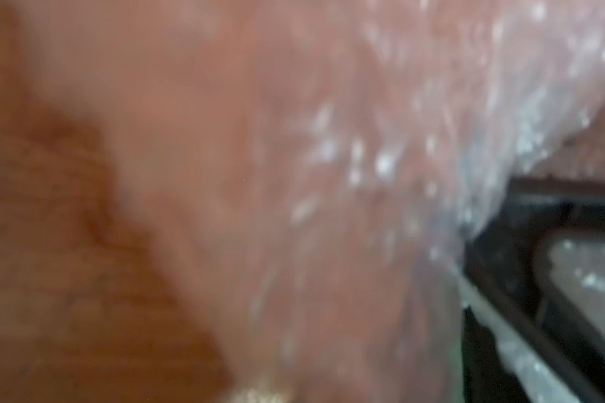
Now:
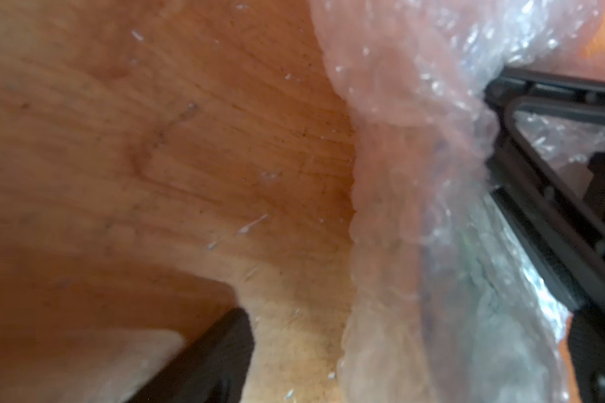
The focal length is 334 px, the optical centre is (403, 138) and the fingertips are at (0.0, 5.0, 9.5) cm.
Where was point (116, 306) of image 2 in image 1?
[89, 385]
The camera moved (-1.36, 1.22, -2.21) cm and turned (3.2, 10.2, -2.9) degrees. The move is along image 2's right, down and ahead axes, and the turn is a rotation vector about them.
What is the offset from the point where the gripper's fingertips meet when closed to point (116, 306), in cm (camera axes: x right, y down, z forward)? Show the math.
In image 1: (89, 385)
Lens distortion: small
Corrected for the turn = (89, 385) rotated by (-3.2, -10.2, 2.9) degrees = (-88, 456)
Parallax in x = -88 - 116 = -204 px
Pixels from centre = -88 - 403 = -491 px
Depth = (focal length · move right - pixels from centre · move ahead) / parallax = (334 · (-1.36) - (-491) · (-2.21)) / (-204) = (-454.24 - 1085.11) / (-204) = -1539.35 / (-204) = 7.5 cm
Right of the camera ≈ -6.5 cm
Down from the camera ≈ 3.6 cm
Offset = (right, down, depth) - fingertips = (-6.5, 3.6, 7.5) - (0.0, 5.0, 9.5) = (-6.5, -1.4, -2.0) cm
Is that point where the fingertips would close? no
